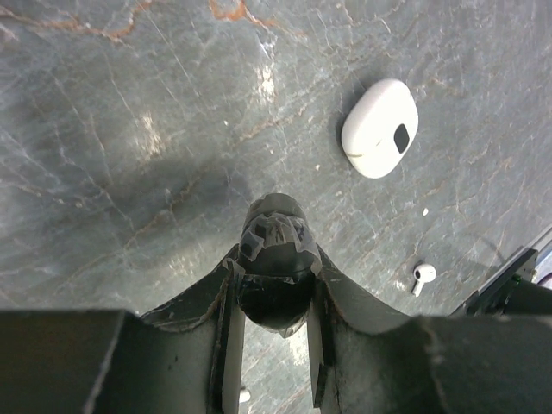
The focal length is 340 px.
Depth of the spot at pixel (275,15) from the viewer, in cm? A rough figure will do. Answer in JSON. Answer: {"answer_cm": 15}
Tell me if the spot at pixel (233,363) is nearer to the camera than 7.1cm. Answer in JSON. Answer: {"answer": false}
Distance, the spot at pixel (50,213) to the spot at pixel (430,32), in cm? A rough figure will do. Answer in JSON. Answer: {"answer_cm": 24}
